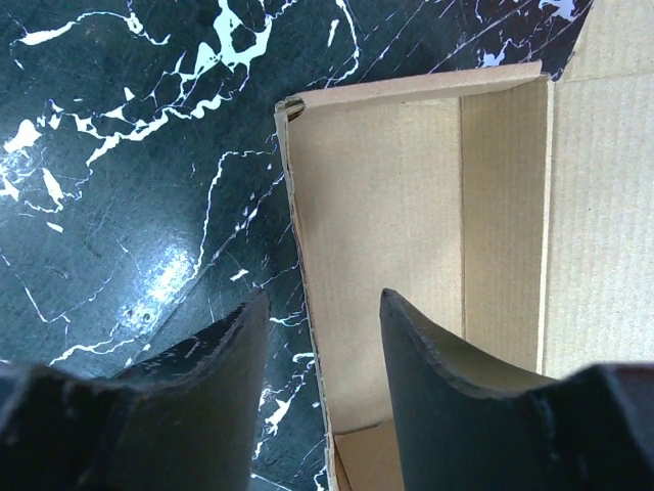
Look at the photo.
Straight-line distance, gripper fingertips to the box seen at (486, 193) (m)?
0.096 m
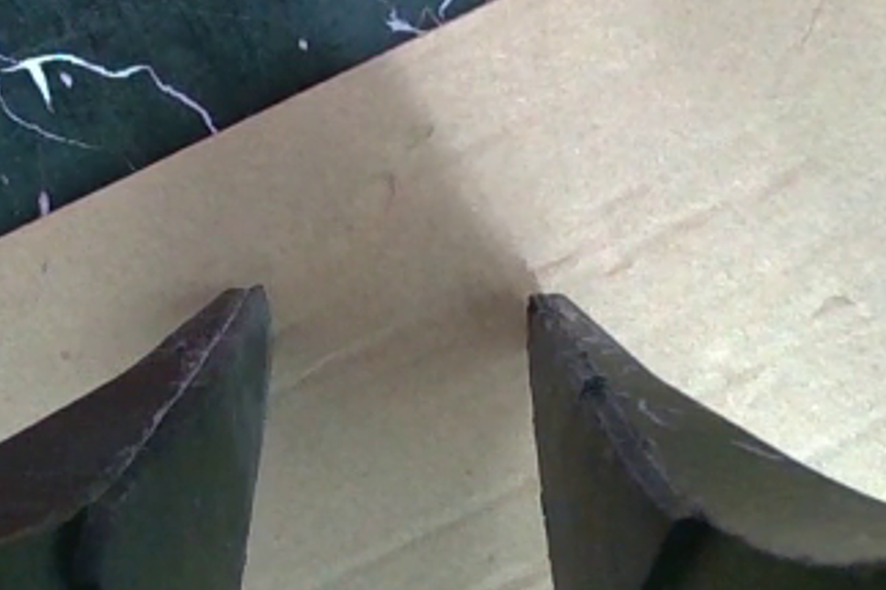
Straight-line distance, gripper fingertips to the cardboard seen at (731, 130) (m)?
0.055 m
